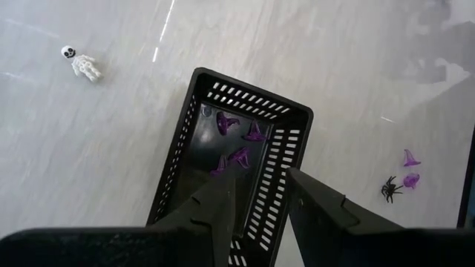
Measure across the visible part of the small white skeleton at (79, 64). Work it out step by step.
Actual size ≈ 1.8 cm
Opposite edges: (75, 74), (85, 55)
Size in the image = √((85 − 75)² + (74 − 55)²) = 21 px
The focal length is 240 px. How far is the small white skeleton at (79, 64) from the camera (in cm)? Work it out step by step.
Depth = focal length × actual size ÷ size in the image = 240 × 1.8 ÷ 21 = 20.6 cm
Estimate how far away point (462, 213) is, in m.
0.349
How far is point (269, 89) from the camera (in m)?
0.264
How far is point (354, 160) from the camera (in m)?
0.296
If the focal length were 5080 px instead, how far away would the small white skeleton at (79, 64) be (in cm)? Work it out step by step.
Depth = focal length × actual size ÷ size in the image = 5080 × 1.8 ÷ 21 = 435.4 cm
